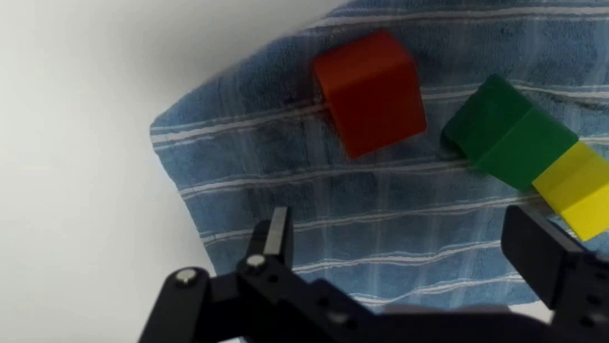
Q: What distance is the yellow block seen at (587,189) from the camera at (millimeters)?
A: Its depth is about 280 mm.
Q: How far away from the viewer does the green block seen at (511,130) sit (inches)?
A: Close to 9.2 in.
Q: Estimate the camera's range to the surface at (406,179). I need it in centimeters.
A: 31.2 cm, roughly.
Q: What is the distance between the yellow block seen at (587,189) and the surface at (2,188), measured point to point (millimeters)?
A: About 430 mm apart.
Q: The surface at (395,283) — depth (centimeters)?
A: The camera is 39.1 cm from the surface at (395,283).
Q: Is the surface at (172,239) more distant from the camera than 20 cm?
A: Yep.
